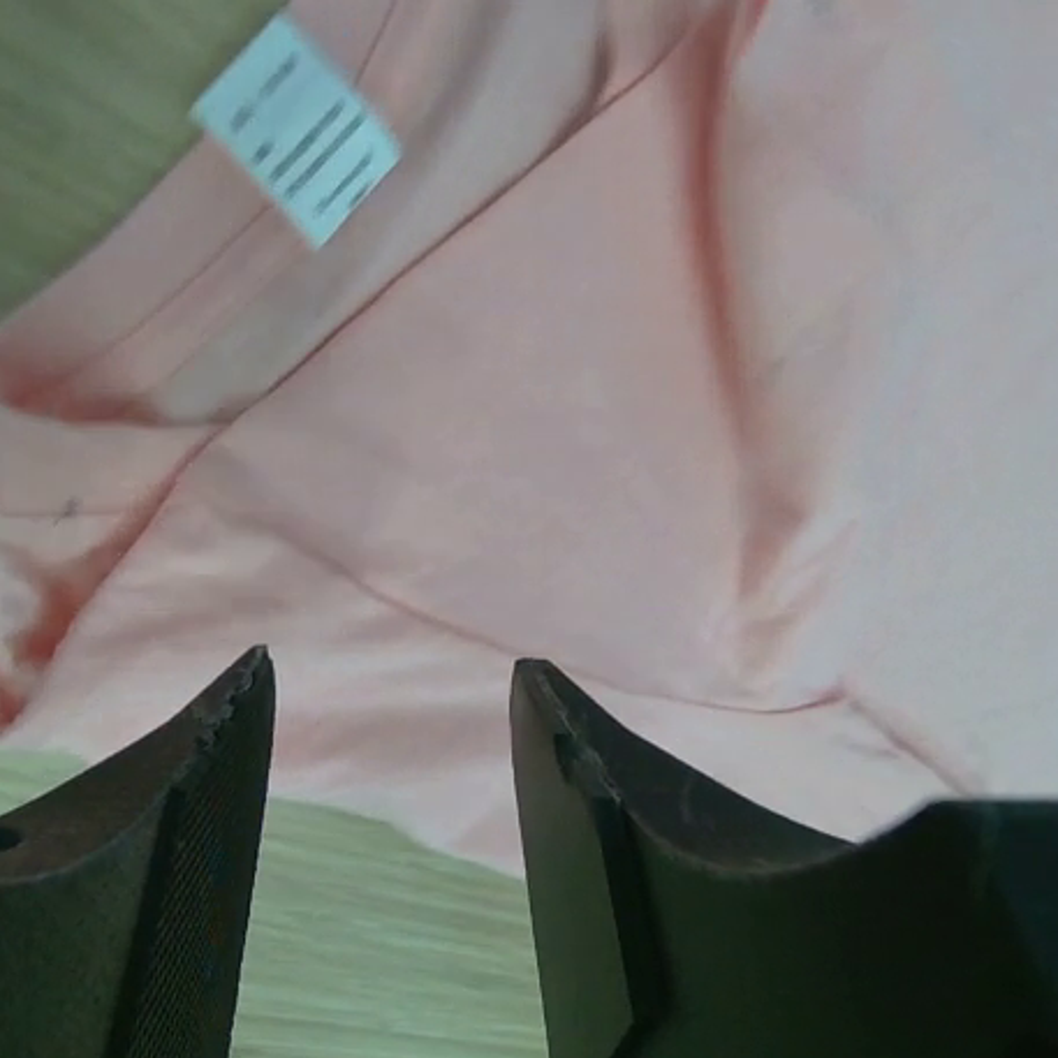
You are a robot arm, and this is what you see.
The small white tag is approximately 1.3 inches in width.
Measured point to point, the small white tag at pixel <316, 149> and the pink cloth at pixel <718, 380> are 4.6 inches apart.
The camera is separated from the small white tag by 6.7 inches.
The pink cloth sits 9.1 inches from the camera.
